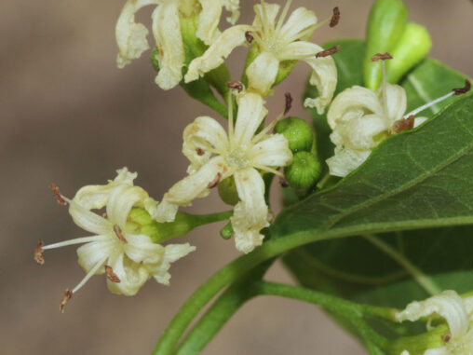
Q: Compute the depth of the flower petal at x=168, y=43 in camera coordinates. Give it in millimetres. A rough figure will do. Don't use digits.
A: Ninety-eight millimetres
Q: Compute the depth of the drooping flower at x=172, y=9 in camera coordinates. Give it in millimetres. A rough figure will do. Don't use digits.
A: One hundred millimetres
Q: Compute the depth of pixel x=420, y=211 in camera coordinates. Give it in millimetres. A rough figure will do. Don't use digits.
A: Ninety-eight millimetres
Q: Compute the depth of the white flower at x=231, y=162 in camera coordinates. Give it in millimetres. A rough figure will do. Don't use digits.
A: Ninety-five millimetres
Q: Compute the depth of pixel x=142, y=272 in camera coordinates. Give it in millimetres. A rough figure will do. Don't use digits.
A: Ninety-eight millimetres
Q: Compute the depth of pixel x=400, y=36 in camera coordinates. Give it in millimetres. A rough figure will do. Don't use digits.
A: One hundred fourteen millimetres
Q: How far away from the viewer does pixel x=452, y=156 sit? Give it in millimetres. A rough figure will do. Don't use digits.
A: Ninety-two millimetres
